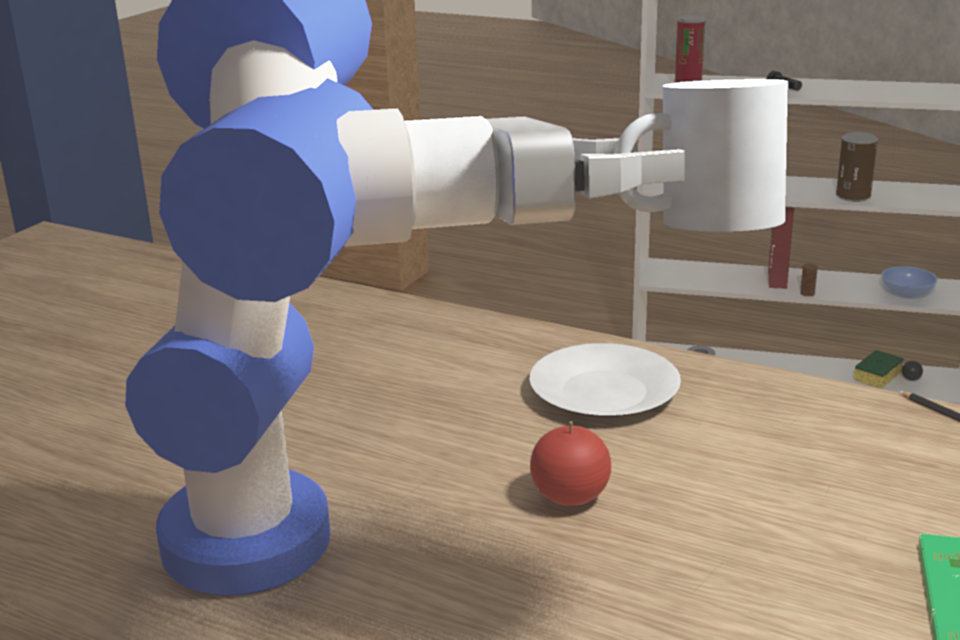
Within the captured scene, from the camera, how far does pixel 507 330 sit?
128.8 centimetres

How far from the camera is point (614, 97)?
15.060 feet

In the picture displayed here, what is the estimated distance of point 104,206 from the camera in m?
2.481

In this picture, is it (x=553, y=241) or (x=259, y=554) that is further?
(x=553, y=241)

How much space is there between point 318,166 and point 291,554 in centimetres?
37.2

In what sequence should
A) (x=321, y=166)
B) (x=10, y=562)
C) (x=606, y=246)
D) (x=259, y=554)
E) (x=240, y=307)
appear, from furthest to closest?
(x=606, y=246) → (x=10, y=562) → (x=259, y=554) → (x=240, y=307) → (x=321, y=166)

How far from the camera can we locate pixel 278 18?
27.48 inches

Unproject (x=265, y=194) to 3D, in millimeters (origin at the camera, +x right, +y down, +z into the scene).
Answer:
(-114, -67, 637)

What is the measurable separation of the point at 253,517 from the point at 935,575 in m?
0.506

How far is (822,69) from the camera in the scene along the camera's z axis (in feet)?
14.363

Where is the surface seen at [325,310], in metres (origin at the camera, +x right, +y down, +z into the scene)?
(-0.174, -0.011, 1.347)

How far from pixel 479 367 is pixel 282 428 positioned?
340 millimetres

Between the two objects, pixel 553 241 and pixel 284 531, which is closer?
pixel 284 531

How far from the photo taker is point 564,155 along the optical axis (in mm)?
664

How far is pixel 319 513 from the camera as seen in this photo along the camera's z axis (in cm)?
92.8

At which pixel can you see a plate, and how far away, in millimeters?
(605,379), 1174 millimeters

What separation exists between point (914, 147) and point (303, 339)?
345.5 centimetres

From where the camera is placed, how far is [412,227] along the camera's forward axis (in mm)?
705
